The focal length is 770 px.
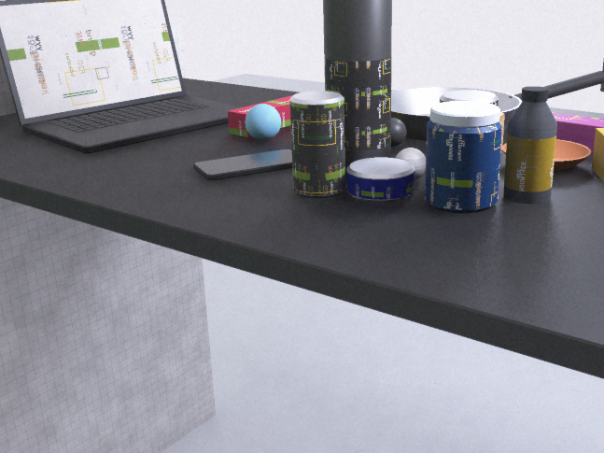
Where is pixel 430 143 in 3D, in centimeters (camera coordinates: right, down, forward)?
(14.8, -9.5, 88.6)

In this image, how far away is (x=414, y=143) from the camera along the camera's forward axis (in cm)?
119.5

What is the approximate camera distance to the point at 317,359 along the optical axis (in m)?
2.408

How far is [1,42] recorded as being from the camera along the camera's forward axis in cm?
132.4

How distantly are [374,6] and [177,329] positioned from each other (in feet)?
3.969

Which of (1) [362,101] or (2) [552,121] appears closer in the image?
(2) [552,121]

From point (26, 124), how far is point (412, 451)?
1.225m

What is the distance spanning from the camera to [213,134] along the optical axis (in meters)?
1.285

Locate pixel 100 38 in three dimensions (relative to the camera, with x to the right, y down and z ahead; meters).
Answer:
(-0.369, -0.343, 1.437)

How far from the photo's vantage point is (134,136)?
1.243 meters

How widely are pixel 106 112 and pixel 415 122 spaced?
1.884ft

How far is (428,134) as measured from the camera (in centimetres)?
88.8

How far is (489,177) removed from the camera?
0.879m

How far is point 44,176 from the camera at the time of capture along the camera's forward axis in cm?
109.1

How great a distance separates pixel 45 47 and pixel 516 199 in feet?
2.892

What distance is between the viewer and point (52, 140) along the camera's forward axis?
1.267m

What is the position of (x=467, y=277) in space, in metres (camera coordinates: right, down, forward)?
(0.156, 0.048, 0.726)

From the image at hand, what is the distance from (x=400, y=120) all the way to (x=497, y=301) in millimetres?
539

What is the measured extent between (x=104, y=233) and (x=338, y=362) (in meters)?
0.950
